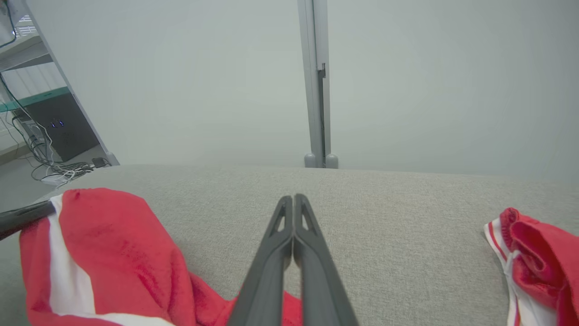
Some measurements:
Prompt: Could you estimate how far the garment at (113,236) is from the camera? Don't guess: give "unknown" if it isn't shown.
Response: 184 mm

